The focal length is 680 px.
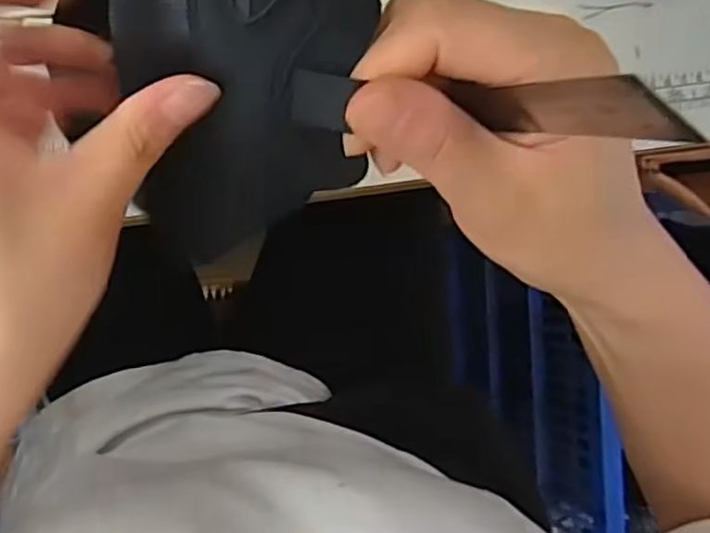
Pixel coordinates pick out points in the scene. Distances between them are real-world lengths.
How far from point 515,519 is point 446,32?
223mm

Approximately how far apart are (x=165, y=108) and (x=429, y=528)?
0.185 metres

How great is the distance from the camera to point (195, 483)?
0.950 feet

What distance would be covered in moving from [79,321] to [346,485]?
0.136 metres

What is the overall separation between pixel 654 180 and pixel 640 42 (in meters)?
0.084

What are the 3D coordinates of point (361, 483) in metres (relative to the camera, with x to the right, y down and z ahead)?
(0.000, 0.089, 0.293)

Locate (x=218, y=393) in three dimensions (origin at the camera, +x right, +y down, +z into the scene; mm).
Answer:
(-94, 84, 449)

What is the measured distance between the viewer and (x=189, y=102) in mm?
195

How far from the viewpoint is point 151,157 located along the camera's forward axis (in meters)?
0.201

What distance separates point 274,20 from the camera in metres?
0.191

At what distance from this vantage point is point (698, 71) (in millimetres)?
457

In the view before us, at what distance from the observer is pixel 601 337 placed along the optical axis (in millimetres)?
277

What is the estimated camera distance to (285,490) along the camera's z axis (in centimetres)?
28.9

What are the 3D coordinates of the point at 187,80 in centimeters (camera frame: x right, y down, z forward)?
(-5.0, -5.4, 19.2)

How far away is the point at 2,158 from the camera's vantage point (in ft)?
0.594

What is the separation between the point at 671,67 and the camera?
452 millimetres

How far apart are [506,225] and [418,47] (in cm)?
6.0

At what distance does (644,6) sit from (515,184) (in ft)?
0.984
